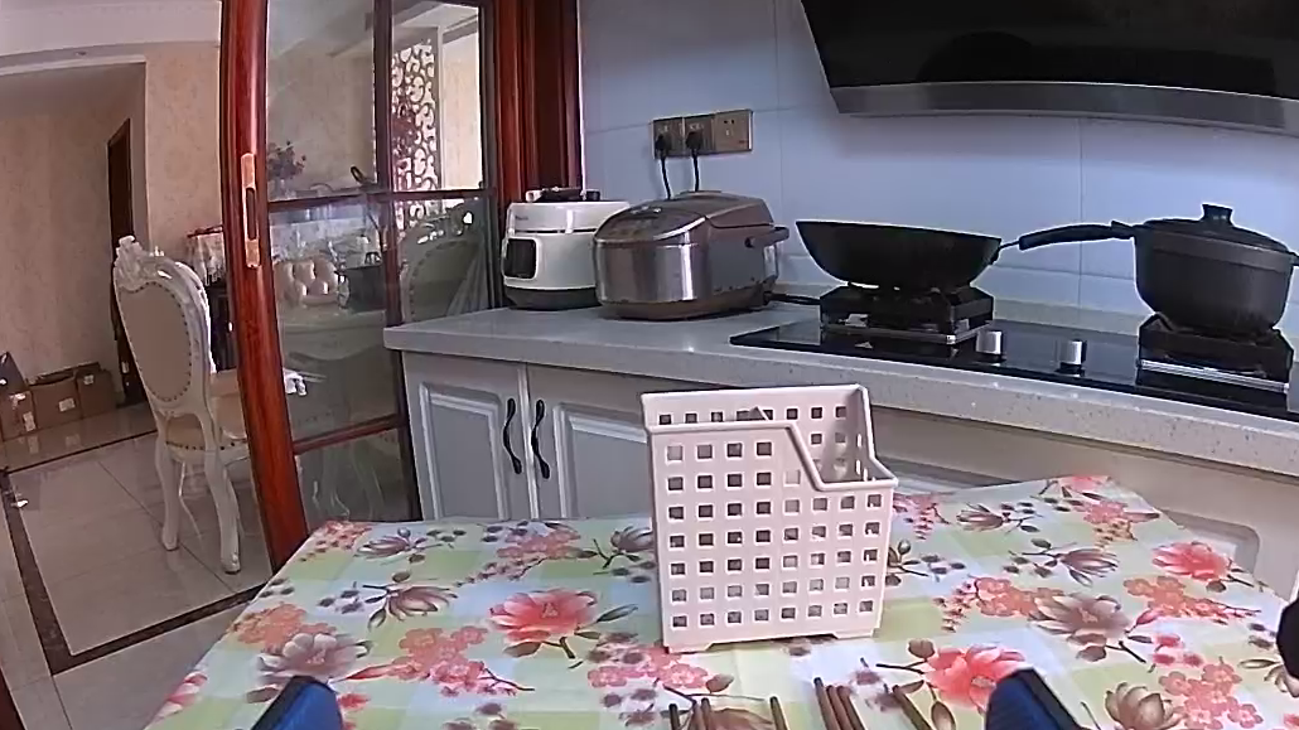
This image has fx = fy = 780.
camera range to the pot at pixel <1211, 274>	74.7 cm
object width the white perforated utensil basket at pixel <769, 479>	14.3 cm
camera depth of the white perforated utensil basket at pixel <769, 479>	44.6 cm
